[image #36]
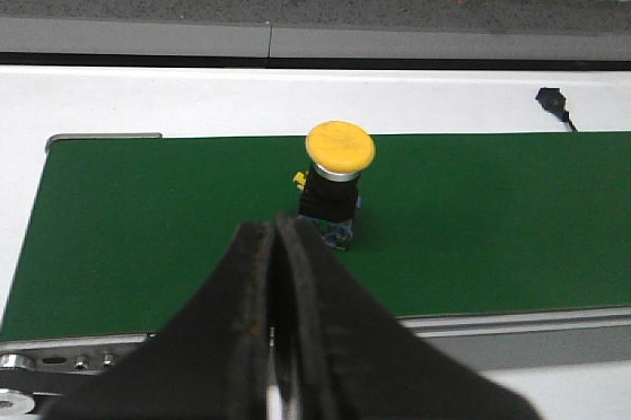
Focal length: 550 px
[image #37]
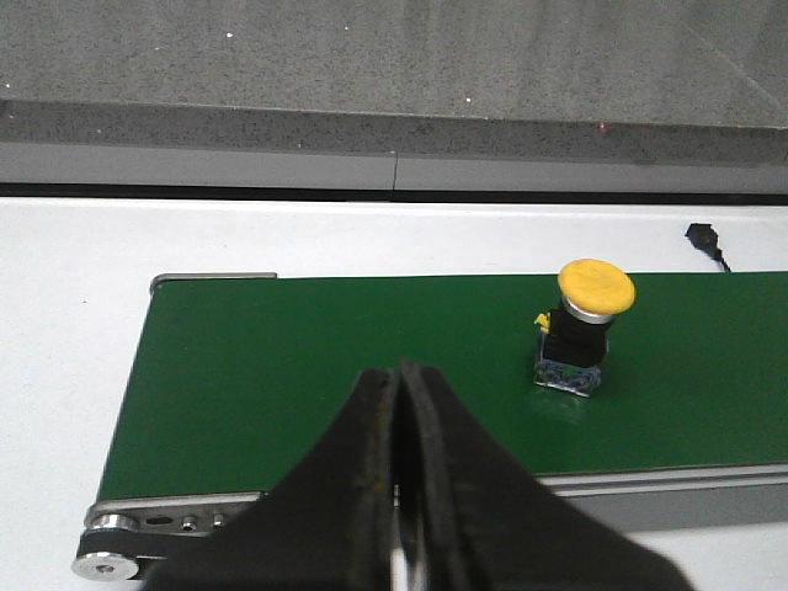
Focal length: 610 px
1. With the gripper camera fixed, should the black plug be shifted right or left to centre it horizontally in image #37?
Left.
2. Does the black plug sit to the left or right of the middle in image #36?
Right.
